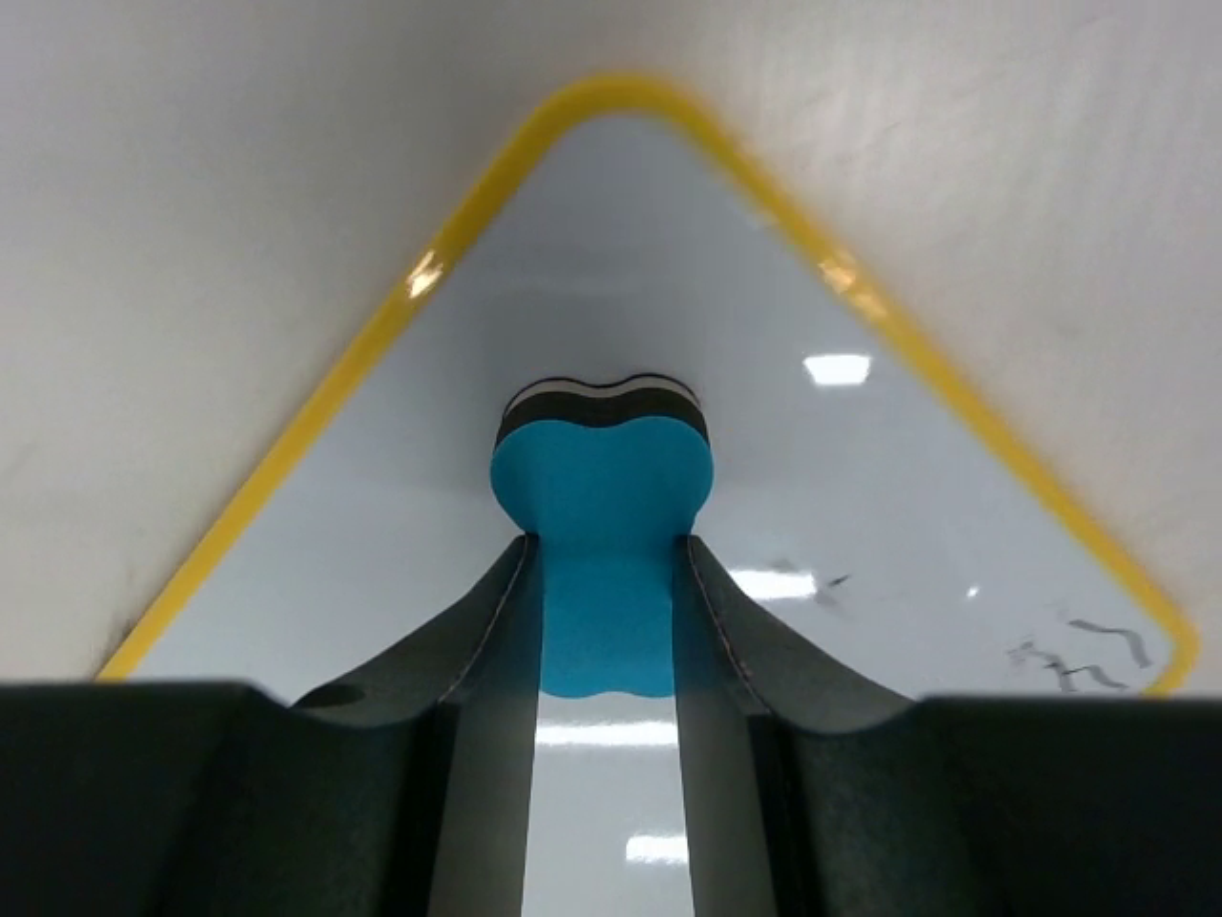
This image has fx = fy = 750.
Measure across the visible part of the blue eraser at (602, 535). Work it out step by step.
Real size ≈ 6.7 cm
Edge pixels: (602, 384), (602, 692)
Size in pixels = 692 - 384 = 308 px
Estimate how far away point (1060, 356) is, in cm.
14.6
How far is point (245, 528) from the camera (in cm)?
16.8
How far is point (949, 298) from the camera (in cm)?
14.0
